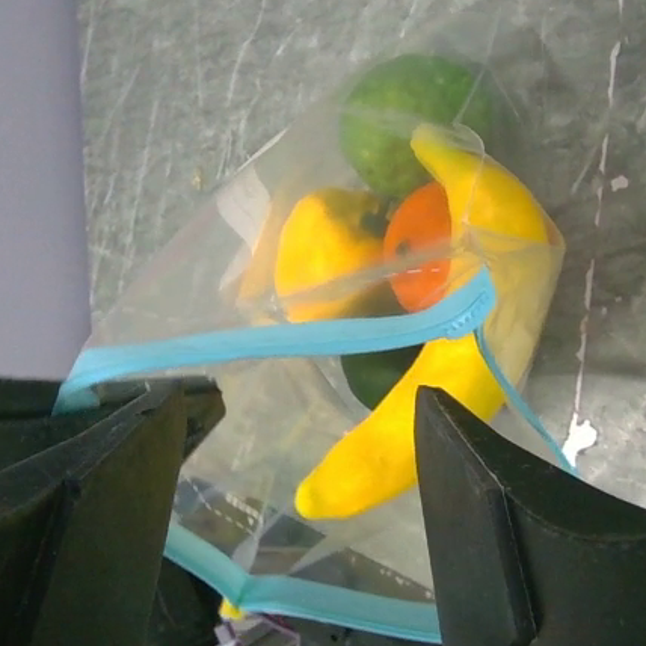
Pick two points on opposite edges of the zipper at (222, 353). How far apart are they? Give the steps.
Actual span ≈ 12.4 cm
Opposite edges: (62, 386), (494, 299)
Span in pixels = √((494 - 62)² + (386 - 299)²) = 441 px
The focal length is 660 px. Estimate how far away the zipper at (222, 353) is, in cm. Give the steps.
Depth = focal length × actual span / span in pixels = 660 × 12.4 / 441 = 18.6 cm
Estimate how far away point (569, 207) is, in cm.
32.0
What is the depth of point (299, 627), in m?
0.500
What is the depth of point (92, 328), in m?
0.681
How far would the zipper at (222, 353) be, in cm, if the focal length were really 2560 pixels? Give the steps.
Depth = focal length × actual span / span in pixels = 2560 × 12.4 / 441 = 72.0 cm
